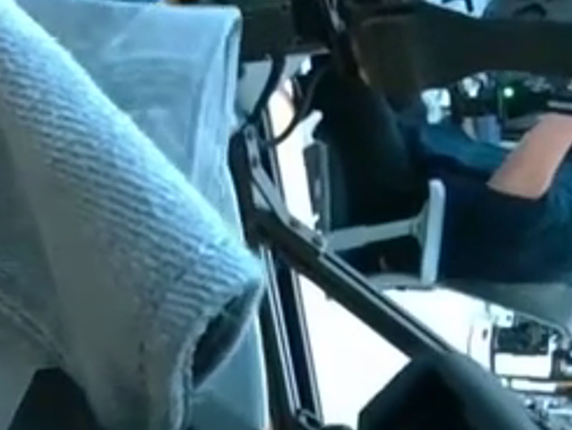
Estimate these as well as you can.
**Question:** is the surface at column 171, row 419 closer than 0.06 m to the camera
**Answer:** No

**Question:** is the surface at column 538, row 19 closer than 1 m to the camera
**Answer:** Yes

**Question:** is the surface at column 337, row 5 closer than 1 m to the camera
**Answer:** Yes

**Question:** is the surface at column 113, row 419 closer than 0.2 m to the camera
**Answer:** Yes

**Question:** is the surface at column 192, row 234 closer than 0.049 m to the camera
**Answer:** No

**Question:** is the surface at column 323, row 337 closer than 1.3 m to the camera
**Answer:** Yes

